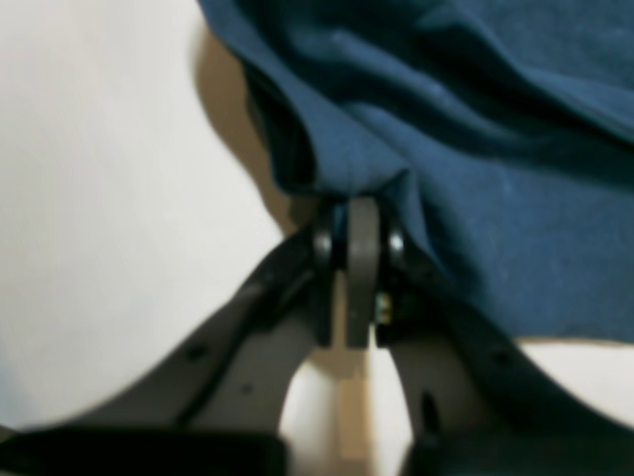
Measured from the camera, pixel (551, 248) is 11.8 centimetres away.
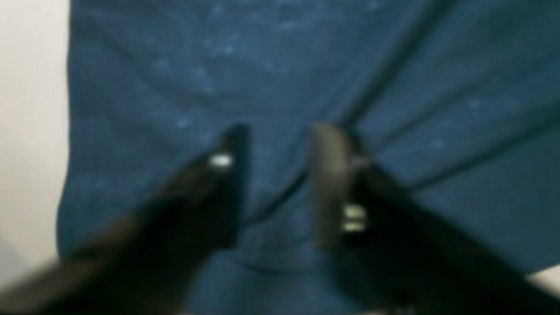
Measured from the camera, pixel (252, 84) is 15.6 centimetres away.
